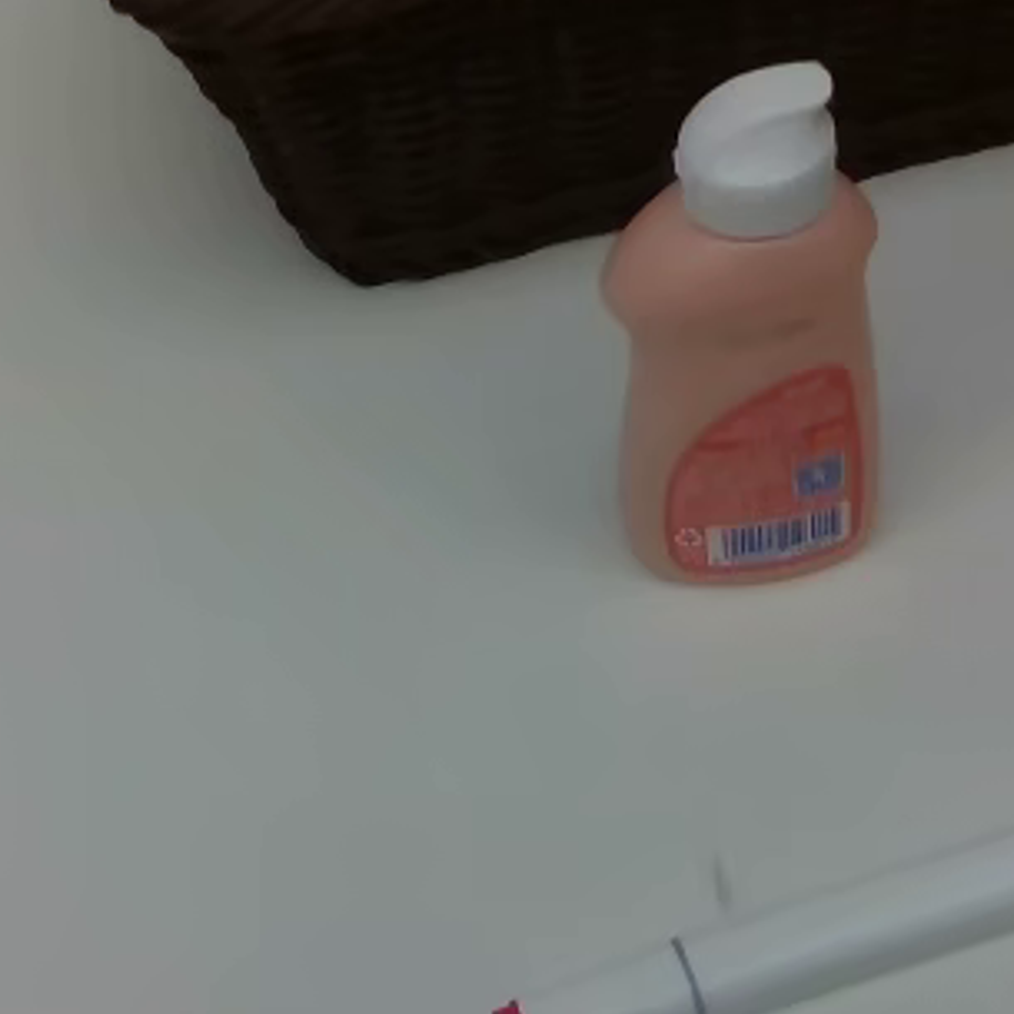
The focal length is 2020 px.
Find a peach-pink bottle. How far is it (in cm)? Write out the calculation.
Position in the image: (733, 277)
Opposite edges: (623, 324), (869, 324)
Apparent span = 869 - 623 = 246 px
Physical span ≈ 4.9 cm
Depth = focal length × physical span / apparent span = 2020 × 4.9 / 246 = 40.2 cm
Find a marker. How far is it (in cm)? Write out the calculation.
Position in the image: (706, 982)
Opposite edges: (878, 878), (906, 967)
Apparent span = √((906 - 878)² + (967 - 878)²) = 93 px
Physical span ≈ 1.7 cm
Depth = focal length × physical span / apparent span = 2020 × 1.7 / 93 = 36.9 cm
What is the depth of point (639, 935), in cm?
39.8
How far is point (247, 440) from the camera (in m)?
0.486
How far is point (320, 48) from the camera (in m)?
0.436
